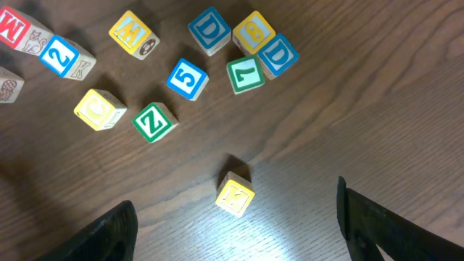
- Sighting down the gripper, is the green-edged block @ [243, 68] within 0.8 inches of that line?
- no
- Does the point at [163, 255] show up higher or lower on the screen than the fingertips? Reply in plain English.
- The point at [163, 255] is lower in the picture.
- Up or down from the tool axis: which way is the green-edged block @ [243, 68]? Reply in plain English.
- Move up.
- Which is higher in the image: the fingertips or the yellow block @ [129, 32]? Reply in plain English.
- The yellow block @ [129, 32] is higher in the image.
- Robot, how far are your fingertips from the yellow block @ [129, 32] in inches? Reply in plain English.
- That's about 7.9 inches.
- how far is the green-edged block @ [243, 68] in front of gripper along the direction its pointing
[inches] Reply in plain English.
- Still 6.2 inches.
